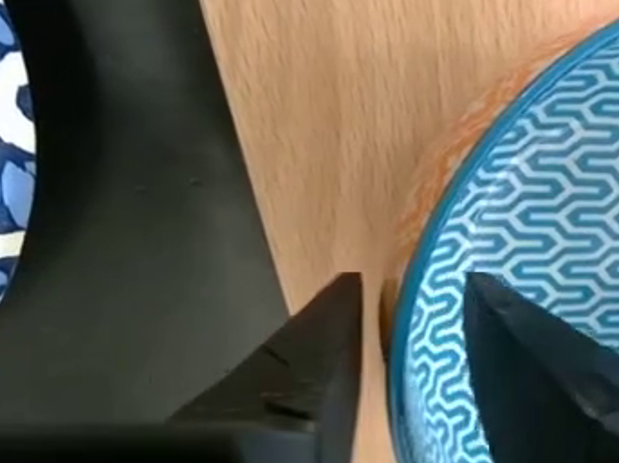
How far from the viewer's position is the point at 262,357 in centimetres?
7.4

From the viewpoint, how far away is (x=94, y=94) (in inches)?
6.75

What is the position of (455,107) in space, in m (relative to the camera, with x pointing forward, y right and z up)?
(0.134, 0.035, 0.029)

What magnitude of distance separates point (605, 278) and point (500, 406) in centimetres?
5.7

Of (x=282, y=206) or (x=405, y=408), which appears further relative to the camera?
(x=282, y=206)

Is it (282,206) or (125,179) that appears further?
(125,179)

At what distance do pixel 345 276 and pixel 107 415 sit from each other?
13.1 centimetres

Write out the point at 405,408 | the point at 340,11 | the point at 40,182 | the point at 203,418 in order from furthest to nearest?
the point at 40,182 → the point at 340,11 → the point at 405,408 → the point at 203,418

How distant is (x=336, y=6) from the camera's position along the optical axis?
12.7 centimetres

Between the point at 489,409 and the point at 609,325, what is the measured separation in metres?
0.06

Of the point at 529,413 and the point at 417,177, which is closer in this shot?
the point at 529,413

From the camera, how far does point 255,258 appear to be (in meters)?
0.19

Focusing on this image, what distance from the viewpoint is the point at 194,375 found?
0.20 m

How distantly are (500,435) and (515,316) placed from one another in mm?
18

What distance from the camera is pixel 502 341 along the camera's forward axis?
81mm

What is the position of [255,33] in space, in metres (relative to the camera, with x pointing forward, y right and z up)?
(0.128, -0.011, 0.043)

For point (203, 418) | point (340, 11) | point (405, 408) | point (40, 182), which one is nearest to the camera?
point (203, 418)

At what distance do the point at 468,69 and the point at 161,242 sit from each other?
0.10 m

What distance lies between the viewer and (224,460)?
36 millimetres

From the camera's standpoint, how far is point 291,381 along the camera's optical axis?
68 mm

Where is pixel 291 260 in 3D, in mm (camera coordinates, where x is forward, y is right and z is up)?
(143, -4, -7)

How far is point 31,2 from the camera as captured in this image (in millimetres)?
164

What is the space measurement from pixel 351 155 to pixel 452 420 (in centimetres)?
6.2
